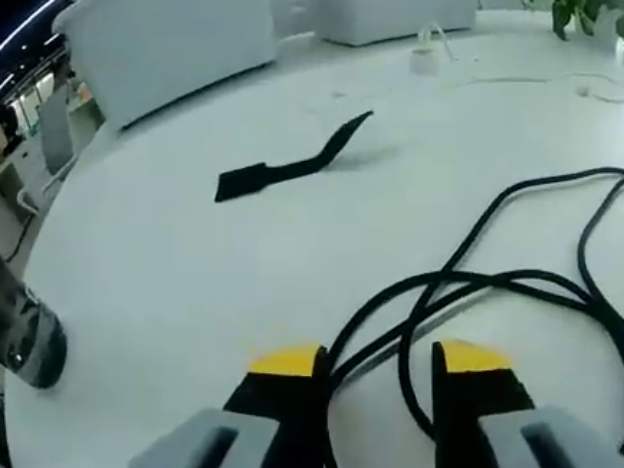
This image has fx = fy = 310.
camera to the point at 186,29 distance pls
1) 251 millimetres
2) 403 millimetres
2
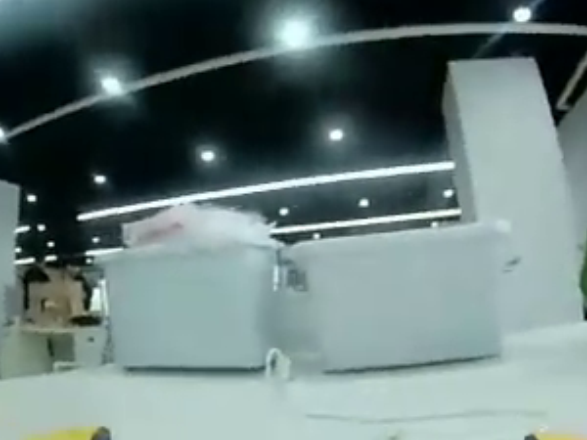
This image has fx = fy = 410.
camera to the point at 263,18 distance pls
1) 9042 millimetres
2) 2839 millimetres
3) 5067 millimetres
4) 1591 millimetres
2
